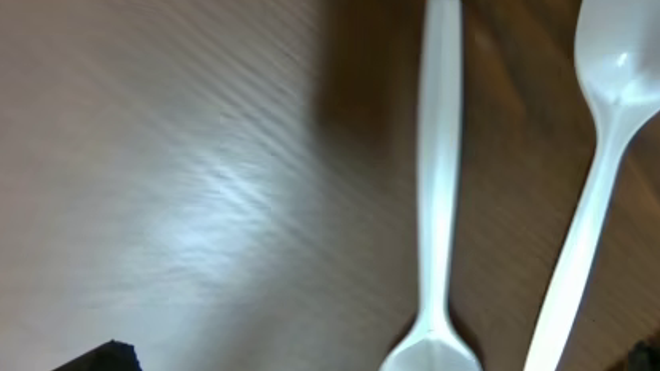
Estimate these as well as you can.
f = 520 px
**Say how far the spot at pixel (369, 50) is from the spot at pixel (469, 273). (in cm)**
That's roughly 7.8 centimetres.

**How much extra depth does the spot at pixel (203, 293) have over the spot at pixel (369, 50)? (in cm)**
Just about 3.2 centimetres.

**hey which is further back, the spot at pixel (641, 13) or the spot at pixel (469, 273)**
The spot at pixel (469, 273) is further away.

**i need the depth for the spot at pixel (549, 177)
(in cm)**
Somewhere near 15.2 centimetres.

